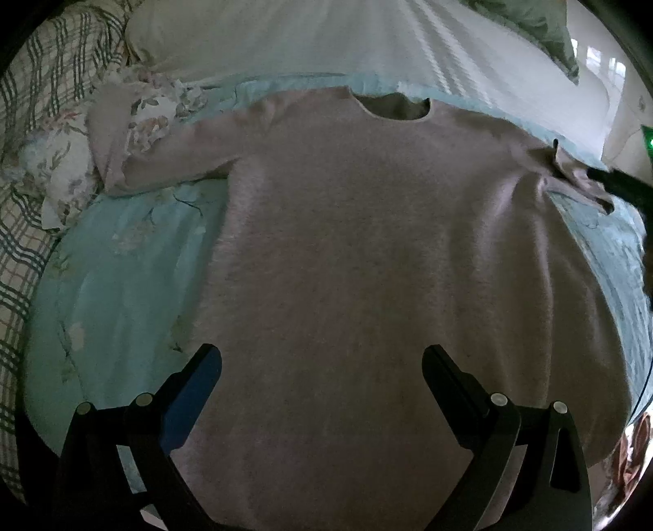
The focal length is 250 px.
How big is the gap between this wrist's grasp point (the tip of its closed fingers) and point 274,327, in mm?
60

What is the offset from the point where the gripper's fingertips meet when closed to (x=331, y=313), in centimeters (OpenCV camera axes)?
(0.8, -0.6, 5.4)

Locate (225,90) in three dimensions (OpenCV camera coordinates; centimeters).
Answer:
(-20.9, -40.1, 41.4)

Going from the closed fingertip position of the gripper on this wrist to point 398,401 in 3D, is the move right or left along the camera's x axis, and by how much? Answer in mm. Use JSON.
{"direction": "right", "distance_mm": 51}

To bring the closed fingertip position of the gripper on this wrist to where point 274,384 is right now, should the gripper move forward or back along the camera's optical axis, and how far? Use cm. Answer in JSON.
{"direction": "forward", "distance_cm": 2.5}

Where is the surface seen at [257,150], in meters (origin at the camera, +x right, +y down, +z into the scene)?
(-0.085, -0.165, 0.302)

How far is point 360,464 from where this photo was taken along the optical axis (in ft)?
0.41

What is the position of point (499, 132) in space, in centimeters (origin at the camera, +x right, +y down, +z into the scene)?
(32.6, -25.8, 31.9)

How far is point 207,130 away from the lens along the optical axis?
1.143ft

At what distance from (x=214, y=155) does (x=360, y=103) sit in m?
0.25

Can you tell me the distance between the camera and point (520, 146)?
302mm

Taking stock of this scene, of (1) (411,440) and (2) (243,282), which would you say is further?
(2) (243,282)

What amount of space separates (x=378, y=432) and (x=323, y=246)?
0.507 ft

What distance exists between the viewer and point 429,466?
11.9 centimetres

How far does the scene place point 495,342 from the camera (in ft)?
0.53

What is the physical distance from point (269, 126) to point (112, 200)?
10.84 inches

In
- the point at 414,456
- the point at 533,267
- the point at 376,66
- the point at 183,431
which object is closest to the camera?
the point at 183,431

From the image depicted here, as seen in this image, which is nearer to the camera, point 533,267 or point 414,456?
point 414,456

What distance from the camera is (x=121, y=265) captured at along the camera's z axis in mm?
216

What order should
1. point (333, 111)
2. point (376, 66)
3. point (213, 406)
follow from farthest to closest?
point (376, 66)
point (333, 111)
point (213, 406)

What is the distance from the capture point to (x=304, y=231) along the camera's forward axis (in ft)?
0.75

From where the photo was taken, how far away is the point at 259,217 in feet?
0.79

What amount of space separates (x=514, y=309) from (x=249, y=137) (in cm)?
39.5

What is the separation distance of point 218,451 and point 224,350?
7.6cm

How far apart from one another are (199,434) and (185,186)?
0.28 meters

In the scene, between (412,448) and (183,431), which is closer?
(183,431)

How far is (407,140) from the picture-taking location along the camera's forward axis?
315 millimetres
